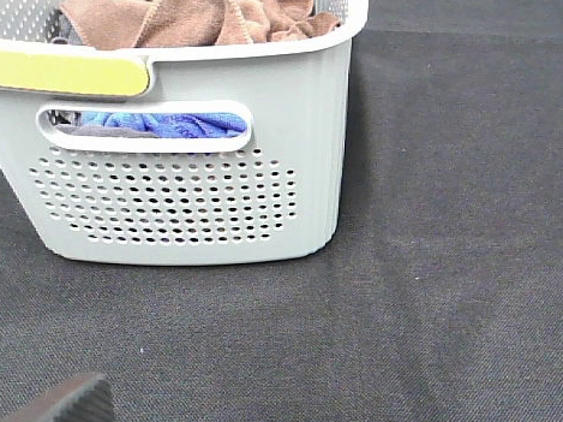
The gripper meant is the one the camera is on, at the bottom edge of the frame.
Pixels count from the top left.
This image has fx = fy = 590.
* **fingertip plane to the basket near column 185, row 190 (mm):** 269
* **side shift to align with the basket near column 185, row 190 (mm):** left by 101
